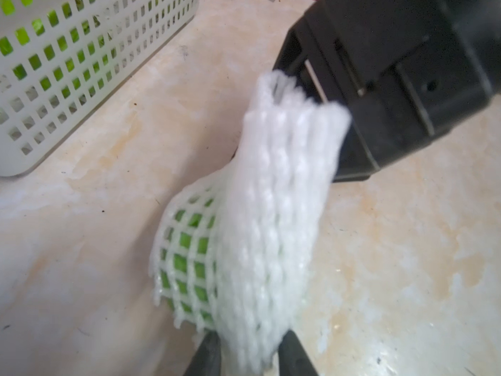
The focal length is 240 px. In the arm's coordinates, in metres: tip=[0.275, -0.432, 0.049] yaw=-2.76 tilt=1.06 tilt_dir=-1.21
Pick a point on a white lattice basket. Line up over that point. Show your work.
White lattice basket: at (12, 65)
Spot straight below the gripper: (248, 344)
Gap right in the picture ≈ -0.126 m
Gap up in the picture ≈ 0.118 m
Picture right, in the arm's axes = (cos(yaw), sin(yaw)) = (cos(-2.76), sin(-2.76)) = (-0.928, -0.372)
Picture up, in the arm's axes = (-sin(yaw), cos(yaw)) = (0.372, -0.928)
Move = gap right · picture right + gap up · picture up = -0.126 · (-0.928, -0.372) + 0.118 · (0.372, -0.928) = (0.161, -0.063) m
New position = tip + move = (0.275, -0.432) + (0.161, -0.063) = (0.436, -0.495) m
Distance to move = √(0.161² + (-0.063)²) = 0.173 m
Already lined up (within 0.02 m)? 0.173 ≥ 0.02, so no
